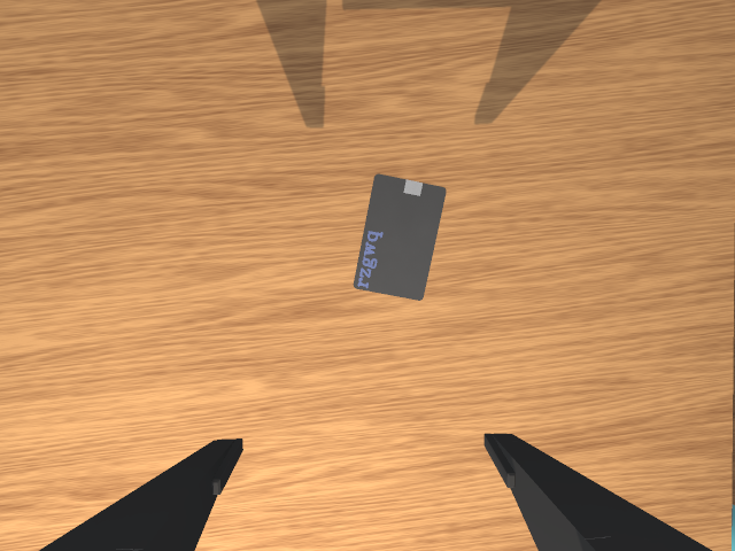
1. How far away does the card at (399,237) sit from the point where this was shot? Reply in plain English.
The z-distance from the camera to the card at (399,237) is 31.8 cm.
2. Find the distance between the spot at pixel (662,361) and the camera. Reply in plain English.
From where the picture was taken, the spot at pixel (662,361) is about 34.1 cm away.
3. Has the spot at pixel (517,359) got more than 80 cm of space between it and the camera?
No
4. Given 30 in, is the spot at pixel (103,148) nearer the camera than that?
Yes
